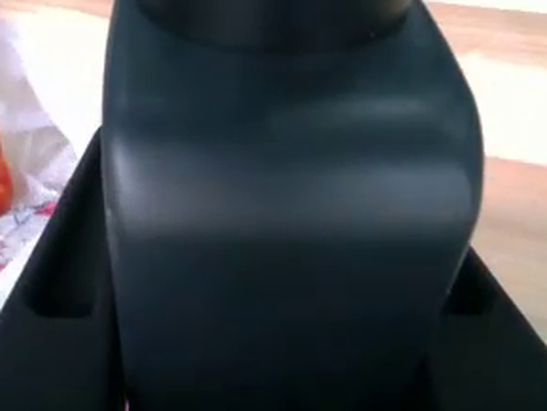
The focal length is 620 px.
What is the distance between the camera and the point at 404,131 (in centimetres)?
5.8

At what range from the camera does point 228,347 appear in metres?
0.070

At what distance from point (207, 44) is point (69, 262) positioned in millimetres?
41

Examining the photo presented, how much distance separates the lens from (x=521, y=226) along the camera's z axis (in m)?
0.469

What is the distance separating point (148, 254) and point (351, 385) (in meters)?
0.032

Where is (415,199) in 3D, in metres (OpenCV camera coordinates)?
(0.013, -0.001, 0.059)

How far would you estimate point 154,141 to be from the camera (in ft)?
0.184

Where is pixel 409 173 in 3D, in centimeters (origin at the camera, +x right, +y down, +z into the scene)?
(1.2, -0.3, 5.8)

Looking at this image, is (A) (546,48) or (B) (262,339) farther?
(A) (546,48)

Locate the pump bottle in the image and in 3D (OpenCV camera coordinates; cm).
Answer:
(290, 139), at (0.1, -0.6, 5.6)

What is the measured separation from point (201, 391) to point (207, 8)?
0.045 m

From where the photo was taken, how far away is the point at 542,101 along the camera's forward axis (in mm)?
525

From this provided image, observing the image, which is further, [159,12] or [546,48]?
[546,48]

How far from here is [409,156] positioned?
58 mm

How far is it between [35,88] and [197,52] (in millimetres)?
397

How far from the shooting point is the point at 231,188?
0.183 feet

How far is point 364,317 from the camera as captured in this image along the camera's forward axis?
2.67 inches
